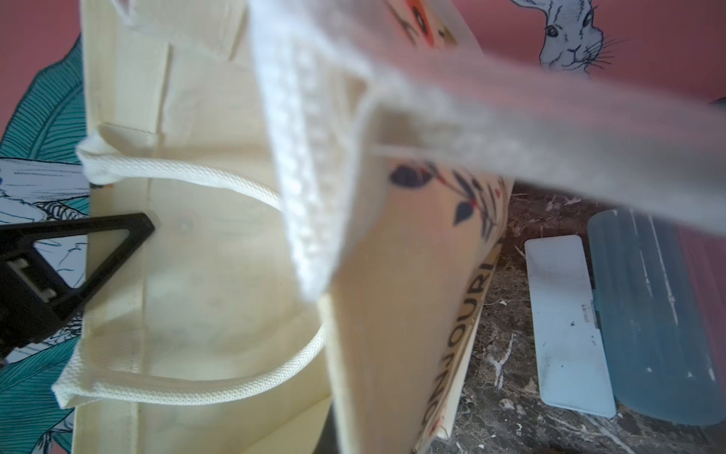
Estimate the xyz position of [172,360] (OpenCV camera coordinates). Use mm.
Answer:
(-144, 91, 196)

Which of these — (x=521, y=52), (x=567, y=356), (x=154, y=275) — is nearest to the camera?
(x=154, y=275)

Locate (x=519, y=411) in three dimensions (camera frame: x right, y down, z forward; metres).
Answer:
(0.201, 0.209, 0.319)

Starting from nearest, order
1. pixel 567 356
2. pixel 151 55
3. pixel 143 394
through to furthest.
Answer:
pixel 151 55, pixel 143 394, pixel 567 356

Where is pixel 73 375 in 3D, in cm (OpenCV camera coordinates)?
(-17.1, 7.9, 15.1)

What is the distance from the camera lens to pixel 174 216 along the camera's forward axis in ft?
0.625

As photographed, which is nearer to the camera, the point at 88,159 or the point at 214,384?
the point at 88,159

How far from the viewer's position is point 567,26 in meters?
0.319

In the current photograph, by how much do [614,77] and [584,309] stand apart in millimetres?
294

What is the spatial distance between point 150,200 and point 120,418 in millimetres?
142

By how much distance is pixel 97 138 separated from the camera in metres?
0.145

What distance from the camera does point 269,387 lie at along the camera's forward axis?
0.628 feet

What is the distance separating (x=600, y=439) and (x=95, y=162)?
49.7cm

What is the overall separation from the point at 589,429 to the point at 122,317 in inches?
18.10

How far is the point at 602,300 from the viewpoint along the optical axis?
0.305 m

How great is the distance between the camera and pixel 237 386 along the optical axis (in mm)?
185

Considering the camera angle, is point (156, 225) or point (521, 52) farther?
point (521, 52)

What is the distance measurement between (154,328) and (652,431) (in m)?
0.471

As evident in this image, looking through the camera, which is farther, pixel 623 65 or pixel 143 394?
pixel 623 65

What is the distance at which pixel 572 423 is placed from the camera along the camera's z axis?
28.9 centimetres

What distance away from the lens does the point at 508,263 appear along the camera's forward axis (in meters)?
0.399

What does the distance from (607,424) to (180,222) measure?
1.505 feet

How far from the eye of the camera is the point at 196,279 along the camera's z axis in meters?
0.205
